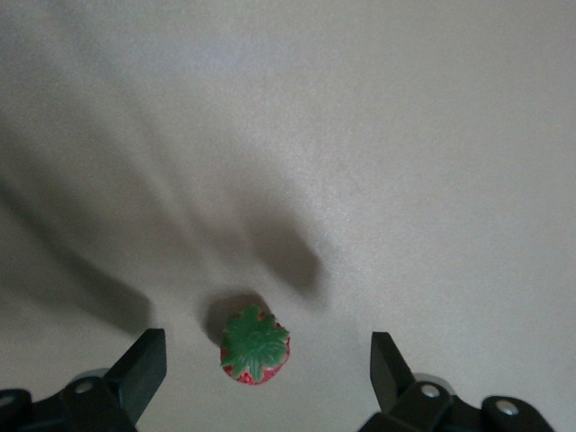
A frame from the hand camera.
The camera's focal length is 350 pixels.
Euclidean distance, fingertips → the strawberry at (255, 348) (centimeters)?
2.1 centimeters.

